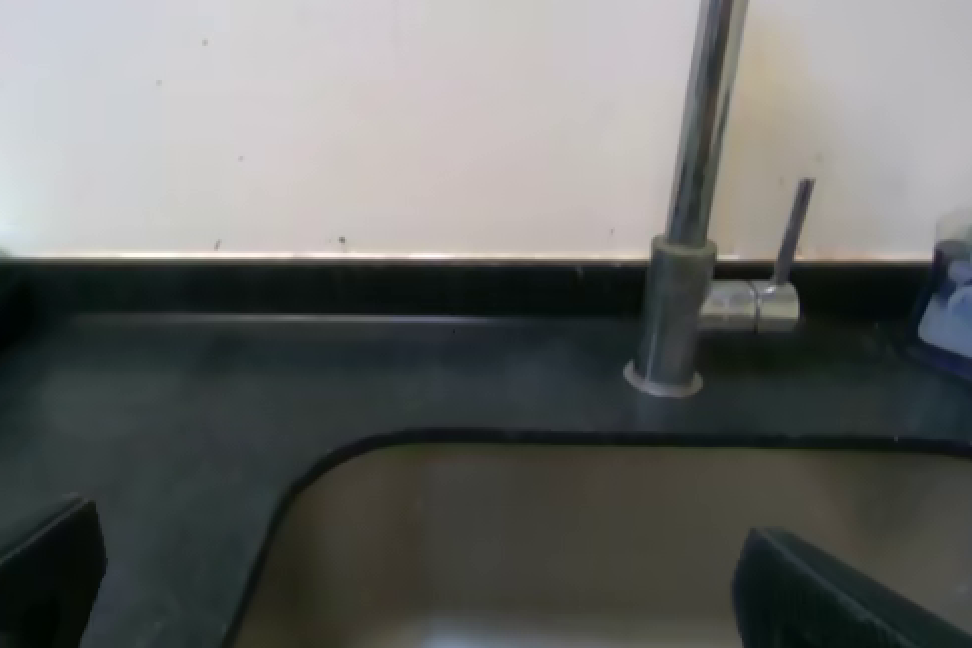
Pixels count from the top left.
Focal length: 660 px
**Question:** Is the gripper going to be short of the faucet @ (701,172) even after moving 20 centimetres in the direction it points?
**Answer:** Yes.

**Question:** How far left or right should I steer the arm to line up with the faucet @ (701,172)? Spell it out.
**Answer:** Right fifteen centimetres.

